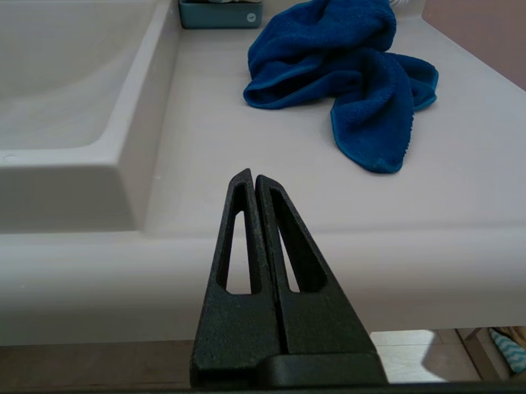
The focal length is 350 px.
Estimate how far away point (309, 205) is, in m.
0.25
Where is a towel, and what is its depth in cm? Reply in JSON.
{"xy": [344, 70], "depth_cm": 33.5}
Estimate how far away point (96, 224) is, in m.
0.22
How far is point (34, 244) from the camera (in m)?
0.22
